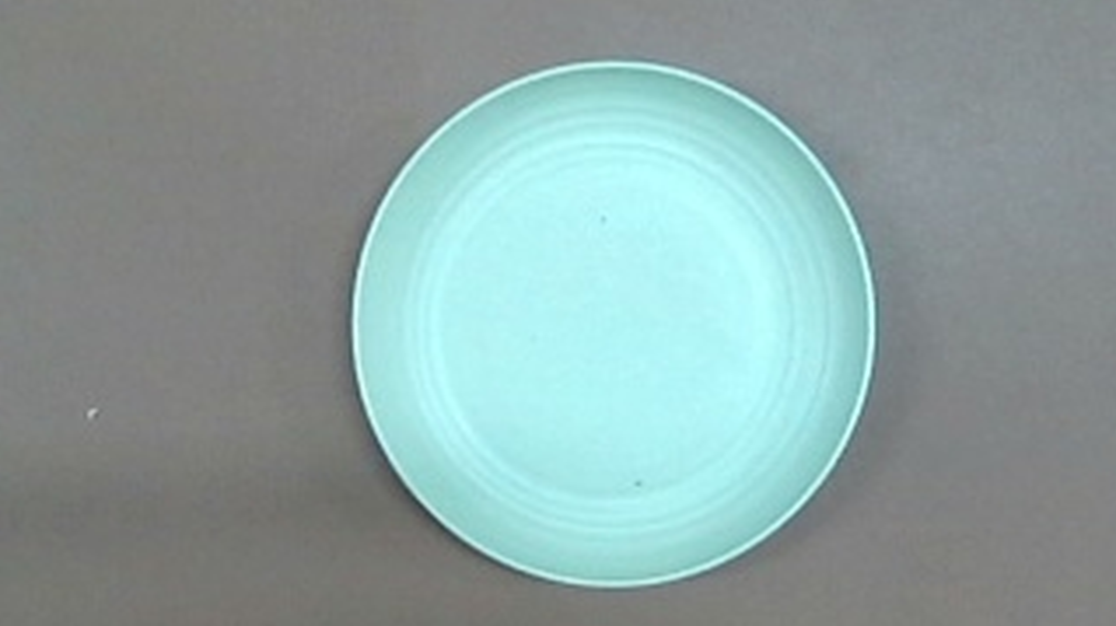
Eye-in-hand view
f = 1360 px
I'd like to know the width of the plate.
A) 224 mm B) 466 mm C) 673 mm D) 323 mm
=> A
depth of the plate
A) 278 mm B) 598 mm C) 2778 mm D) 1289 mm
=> B
